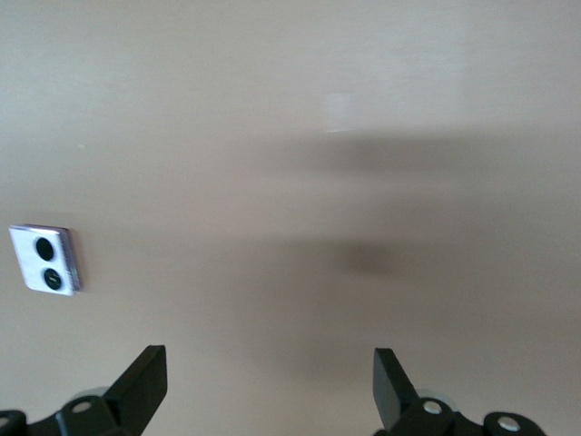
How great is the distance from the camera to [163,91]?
12.90 inches

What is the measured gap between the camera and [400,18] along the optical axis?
0.256m

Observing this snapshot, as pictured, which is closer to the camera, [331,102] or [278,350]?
[331,102]

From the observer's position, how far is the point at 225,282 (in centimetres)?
37.6

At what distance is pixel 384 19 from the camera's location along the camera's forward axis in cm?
25.9

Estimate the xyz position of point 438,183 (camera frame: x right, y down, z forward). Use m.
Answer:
(0.117, -0.032, 0.285)

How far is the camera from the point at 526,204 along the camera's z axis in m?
0.271

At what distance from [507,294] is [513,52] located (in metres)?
0.190

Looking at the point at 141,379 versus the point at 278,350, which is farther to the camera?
the point at 278,350

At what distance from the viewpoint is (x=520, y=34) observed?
9.41 inches

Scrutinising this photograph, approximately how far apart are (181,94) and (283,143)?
0.108m

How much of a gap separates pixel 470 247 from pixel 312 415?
260 millimetres

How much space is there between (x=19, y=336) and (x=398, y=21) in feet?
2.071

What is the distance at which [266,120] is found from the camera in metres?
0.309

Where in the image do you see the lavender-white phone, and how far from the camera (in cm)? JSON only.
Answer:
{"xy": [44, 260], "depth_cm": 42.6}

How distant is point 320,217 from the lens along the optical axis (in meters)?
0.323

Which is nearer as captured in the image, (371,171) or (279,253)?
(371,171)

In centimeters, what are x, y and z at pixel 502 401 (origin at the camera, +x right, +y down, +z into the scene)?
(19.7, 16.8, 32.8)
